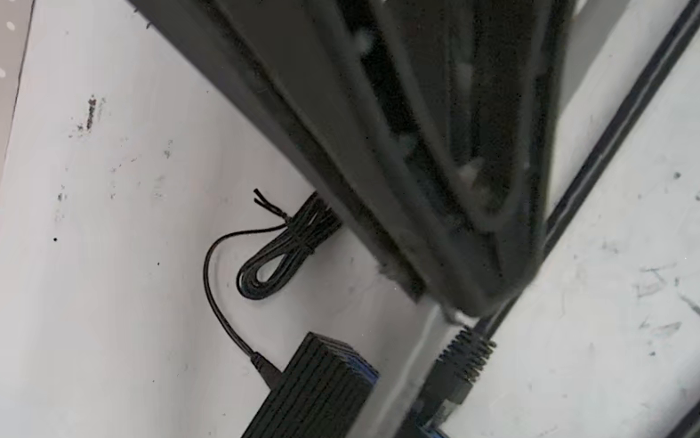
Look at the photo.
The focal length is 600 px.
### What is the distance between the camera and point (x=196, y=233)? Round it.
About 32 cm

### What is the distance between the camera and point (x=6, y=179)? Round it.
About 50 cm

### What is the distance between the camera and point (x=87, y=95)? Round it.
About 45 cm

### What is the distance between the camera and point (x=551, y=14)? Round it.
About 10 cm

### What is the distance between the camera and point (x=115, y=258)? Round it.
About 36 cm

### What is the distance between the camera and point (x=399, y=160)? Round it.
About 9 cm

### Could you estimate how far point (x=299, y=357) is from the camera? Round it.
About 22 cm

